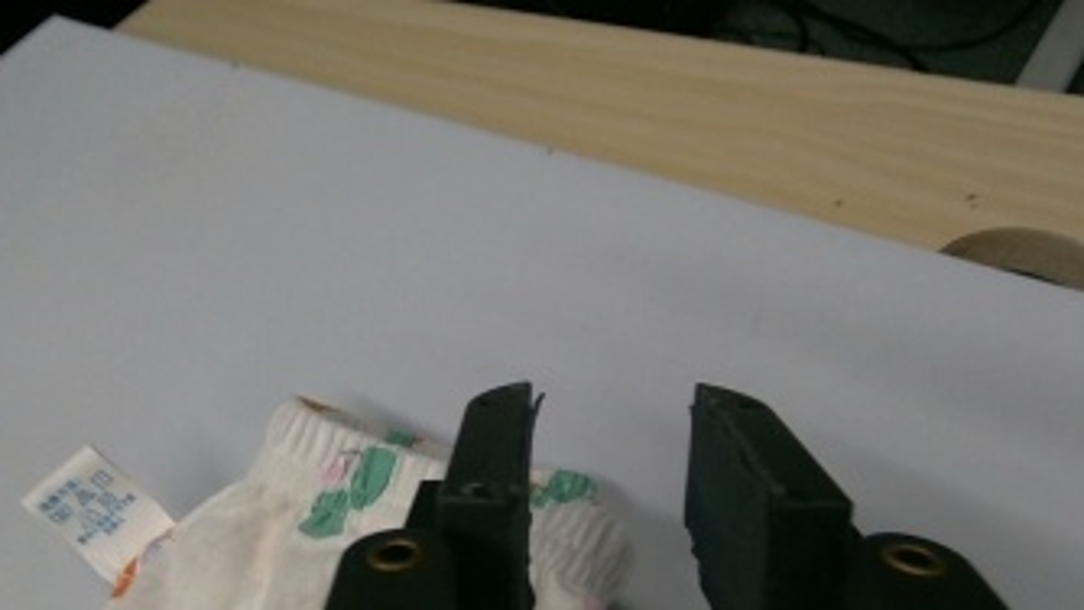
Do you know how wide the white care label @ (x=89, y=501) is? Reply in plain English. The physical width of the white care label @ (x=89, y=501) comes out to 28 millimetres.
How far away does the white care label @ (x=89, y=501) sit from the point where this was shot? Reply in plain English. The white care label @ (x=89, y=501) sits 172 millimetres from the camera.
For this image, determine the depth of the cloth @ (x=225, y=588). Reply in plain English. Along the camera's viewing axis, the cloth @ (x=225, y=588) is 159 millimetres out.
